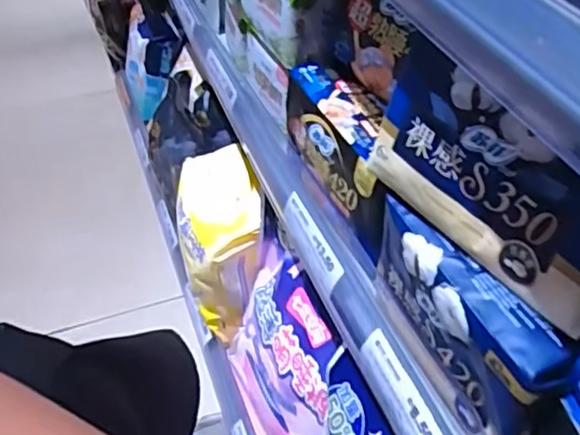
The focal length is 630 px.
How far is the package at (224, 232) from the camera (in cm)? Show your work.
Opposite edges: (224, 146), (224, 344)
Actual span ~ 21.9 cm
Apparent span = 344 - 146 = 198 px
Depth = focal length * actual span / apparent span = 630 * 21.9 / 198 = 69.7 cm
